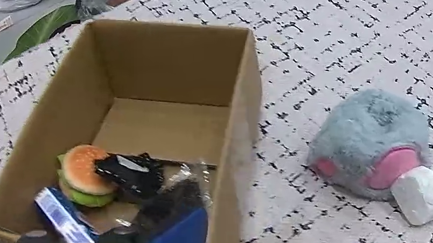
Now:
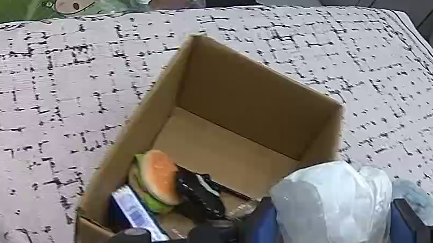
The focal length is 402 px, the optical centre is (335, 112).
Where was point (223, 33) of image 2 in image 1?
[154, 12]
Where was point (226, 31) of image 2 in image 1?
[157, 9]
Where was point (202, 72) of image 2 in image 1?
[119, 56]
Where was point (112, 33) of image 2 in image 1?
[48, 56]
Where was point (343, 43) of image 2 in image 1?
out of view
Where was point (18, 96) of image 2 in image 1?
out of view
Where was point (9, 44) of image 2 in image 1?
out of view
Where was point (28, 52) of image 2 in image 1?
out of view
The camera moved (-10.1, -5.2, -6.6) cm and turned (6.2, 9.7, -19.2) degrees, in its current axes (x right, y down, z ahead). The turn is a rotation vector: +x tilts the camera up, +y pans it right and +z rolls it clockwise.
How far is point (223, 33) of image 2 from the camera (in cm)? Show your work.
In image 1: (154, 12)
Lens distortion: too large to triangulate
Estimated depth ≈ 46.6 cm
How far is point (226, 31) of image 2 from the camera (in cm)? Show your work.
In image 1: (157, 9)
Lens distortion: too large to triangulate
Estimated depth ≈ 47.3 cm
